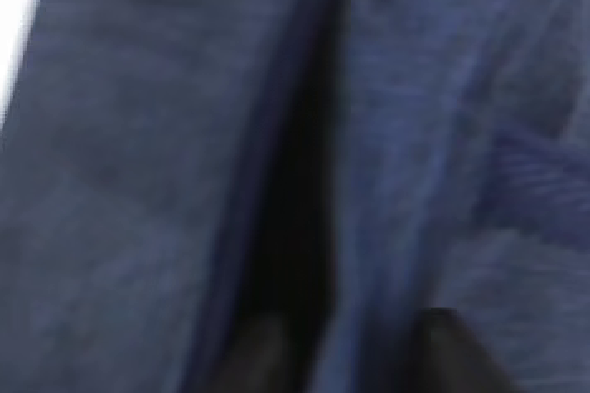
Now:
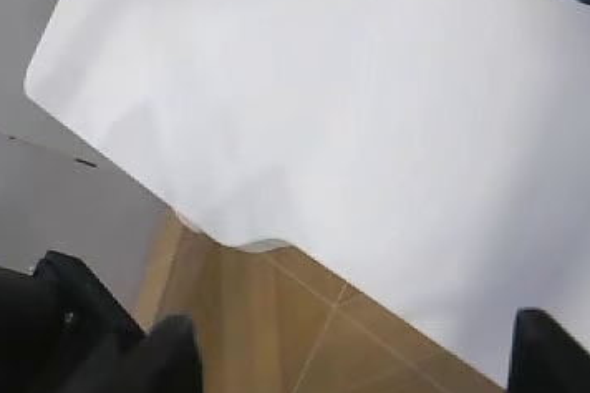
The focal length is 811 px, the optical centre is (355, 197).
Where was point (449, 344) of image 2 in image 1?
out of view
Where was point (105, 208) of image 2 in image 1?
out of view
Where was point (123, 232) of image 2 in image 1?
out of view
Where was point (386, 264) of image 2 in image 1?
out of view
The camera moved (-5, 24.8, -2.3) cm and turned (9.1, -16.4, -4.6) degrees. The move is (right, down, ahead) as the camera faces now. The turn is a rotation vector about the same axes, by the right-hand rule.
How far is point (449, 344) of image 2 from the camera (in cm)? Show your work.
Match in image 1: out of view, so can't triangulate
Estimated depth: about 36.5 cm
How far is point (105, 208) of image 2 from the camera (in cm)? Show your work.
Match in image 1: out of view, so can't triangulate
Estimated depth: about 156.3 cm
